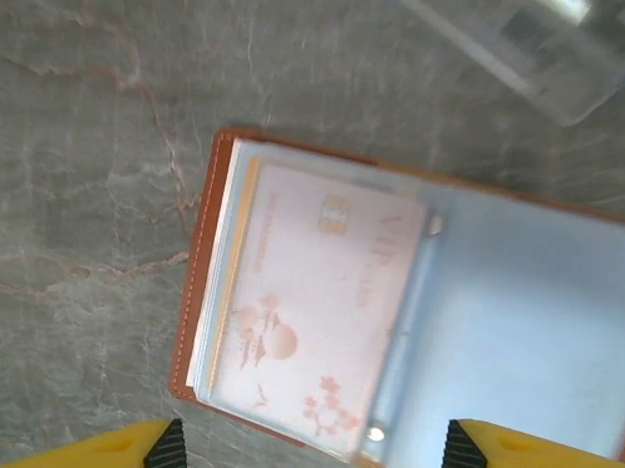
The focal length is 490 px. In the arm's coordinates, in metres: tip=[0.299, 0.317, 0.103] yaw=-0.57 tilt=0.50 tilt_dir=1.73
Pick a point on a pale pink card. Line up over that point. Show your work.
Pale pink card: at (314, 292)
Going straight down, the gripper lands at: (385, 350)
Gap right in the image ≈ -0.023 m
Gap up in the image ≈ 0.017 m
Image right, in the arm's axes = (cos(yaw), sin(yaw)) = (cos(-0.57), sin(-0.57)) = (0.842, -0.540)
Image up, in the arm's axes = (-sin(yaw), cos(yaw)) = (0.540, 0.842)
Move = gap right · image right + gap up · image up = -0.023 · (0.842, -0.540) + 0.017 · (0.540, 0.842) = (-0.010, 0.027) m
Target = tip + move = (0.299, 0.317) + (-0.010, 0.027) = (0.289, 0.344) m
Length of the move = √((-0.010)² + 0.027²) = 0.029 m
Lined up before moving (within 0.02 m)? 0.029 ≥ 0.02, so no
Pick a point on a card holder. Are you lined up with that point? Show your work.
Card holder: at (609, 336)
Going straight down, the gripper lands at: (385, 350)
Gap right in the image ≈ 0.063 m
Gap up in the image ≈ 0.009 m
Image right, in the arm's axes = (cos(yaw), sin(yaw)) = (cos(-0.57), sin(-0.57)) = (0.842, -0.540)
Image up, in the arm's axes = (-sin(yaw), cos(yaw)) = (0.540, 0.842)
Move = gap right · image right + gap up · image up = 0.063 · (0.842, -0.540) + 0.009 · (0.540, 0.842) = (0.058, -0.026) m
Target = tip + move = (0.299, 0.317) + (0.058, -0.026) = (0.357, 0.291) m
Length of the move = √(0.058² + (-0.026)²) = 0.064 m
Lined up (within 0.02 m)? 0.064 ≥ 0.02, so no
